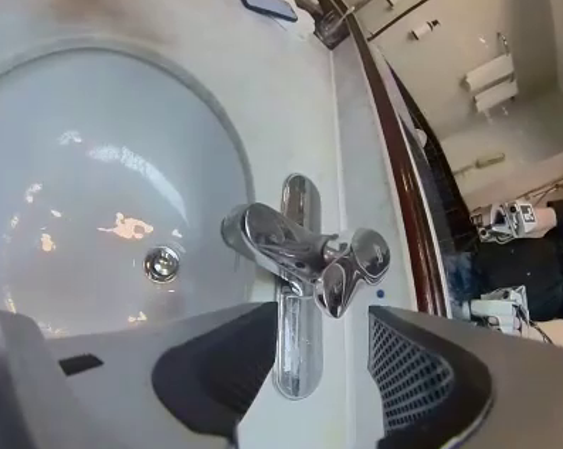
[request] What is the true 3D distance from pixel <407, 208> to pixel <185, 63>?
[A] 35.2 cm
[B] 22.5 cm
[C] 54.9 cm
[D] 14.4 cm
[reply] [A]
[request] How much more distant than pixel <260, 252> is pixel <407, 208>?
[A] 11.4 cm
[B] 5.8 cm
[C] 22.6 cm
[D] 2.9 cm
[reply] [A]
[request] distance from camera to pixel <312, 251>?
[A] 35.6 cm
[B] 18.3 cm
[reply] [B]
[request] what is distance of pixel <355, 255> to the camera
[A] 22.7 cm
[B] 16.1 cm
[reply] [B]
[request] Next, the distance between pixel <475, 133> and pixel <203, 140>.
[A] 197.8 cm
[B] 122.7 cm
[reply] [A]
[request] Between pixel <475, 133> and pixel <203, 140>, which is nearer the lens?
[A] pixel <475, 133>
[B] pixel <203, 140>
[reply] [B]
